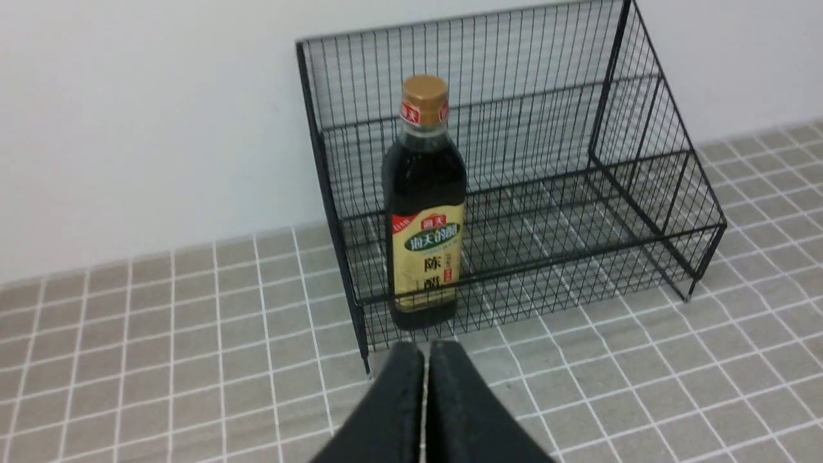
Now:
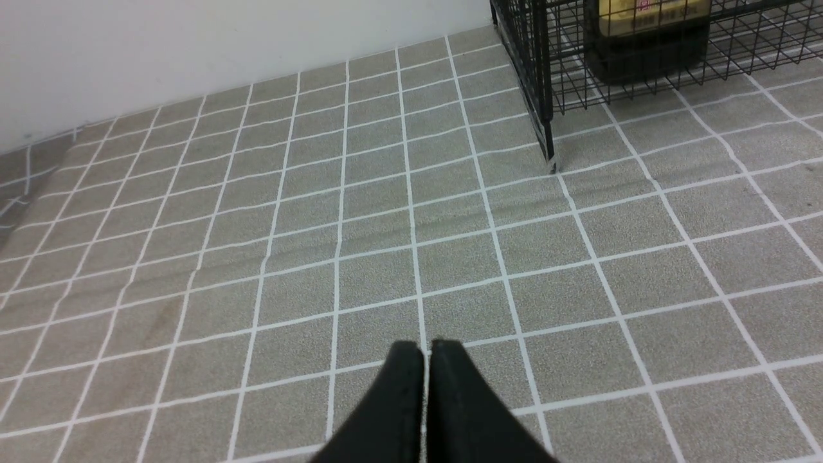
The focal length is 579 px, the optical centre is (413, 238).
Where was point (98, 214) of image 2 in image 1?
[9, 405]
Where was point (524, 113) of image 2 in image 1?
[351, 320]
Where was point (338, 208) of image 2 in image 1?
[220, 406]
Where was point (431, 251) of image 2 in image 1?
[291, 448]
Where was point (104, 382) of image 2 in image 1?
out of view
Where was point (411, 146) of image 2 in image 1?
[272, 345]
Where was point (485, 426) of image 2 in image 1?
on the gripper
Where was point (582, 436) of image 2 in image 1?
out of view
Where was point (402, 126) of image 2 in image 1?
[264, 323]
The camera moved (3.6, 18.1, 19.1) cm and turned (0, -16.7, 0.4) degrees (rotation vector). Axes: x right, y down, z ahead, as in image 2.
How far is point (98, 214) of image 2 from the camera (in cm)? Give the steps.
Same point in image 1: (9, 405)
Lens distortion: small
Without the rotation = (9, 405) rotated by (0, 16.7, -0.4) degrees = (224, 384)
Disparity in y = 384 − 214 = 170 px
Pixels from centre = 384 − 238 = 146 px
Depth = (focal length × move down − pixels from centre × move ahead) / disparity = (579 × 18.1 − 146 × 19.1) / 170 = (10479.9 − 2788.6) / 170 = 7691.3 / 170 = 45.2 cm
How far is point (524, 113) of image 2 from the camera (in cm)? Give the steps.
Same point in image 1: (351, 320)
Lens distortion: small
Without the rotation = (351, 320) rotated by (0, 16.7, -0.4) degrees = (522, 321)
Disparity in y = 321 − 113 = 208 px
Pixels from centre = 321 − 238 = 83 px
Depth = (focal length × move down − pixels from centre × move ahead) / disparity = (579 × 18.1 − 83 × 19.1) / 208 = (10479.9 − 1585.3) / 208 = 8894.6 / 208 = 42.8 cm
